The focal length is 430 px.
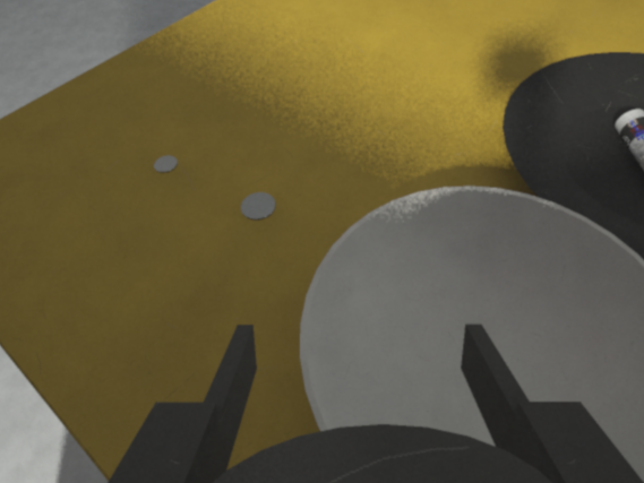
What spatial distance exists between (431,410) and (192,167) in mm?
253

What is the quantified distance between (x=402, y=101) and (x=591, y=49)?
0.662 ft

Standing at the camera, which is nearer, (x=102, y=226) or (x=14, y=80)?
(x=102, y=226)

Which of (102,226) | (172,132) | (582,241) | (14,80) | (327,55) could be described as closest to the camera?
(582,241)

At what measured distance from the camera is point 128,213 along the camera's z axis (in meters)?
0.326

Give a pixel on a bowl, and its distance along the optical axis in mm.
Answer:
[532, 308], 252 mm

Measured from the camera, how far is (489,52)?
418 mm

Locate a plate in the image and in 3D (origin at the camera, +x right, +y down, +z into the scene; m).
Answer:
(594, 156), at (0.210, -0.065, 0.325)

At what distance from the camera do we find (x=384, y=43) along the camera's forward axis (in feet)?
1.434

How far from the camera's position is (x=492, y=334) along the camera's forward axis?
0.248 m

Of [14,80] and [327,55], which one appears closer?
[327,55]

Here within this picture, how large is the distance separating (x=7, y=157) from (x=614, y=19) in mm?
594

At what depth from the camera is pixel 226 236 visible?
307 millimetres

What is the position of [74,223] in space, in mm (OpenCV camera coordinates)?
(-184, -13, 323)

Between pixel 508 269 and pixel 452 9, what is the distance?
13.51 inches

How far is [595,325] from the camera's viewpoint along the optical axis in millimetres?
230

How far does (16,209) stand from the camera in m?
0.335

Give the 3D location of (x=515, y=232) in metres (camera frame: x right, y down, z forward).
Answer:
(0.117, -0.005, 0.255)

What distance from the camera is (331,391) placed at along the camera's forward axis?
207 millimetres

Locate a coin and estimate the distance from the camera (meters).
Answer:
(258, 206), 0.319 meters
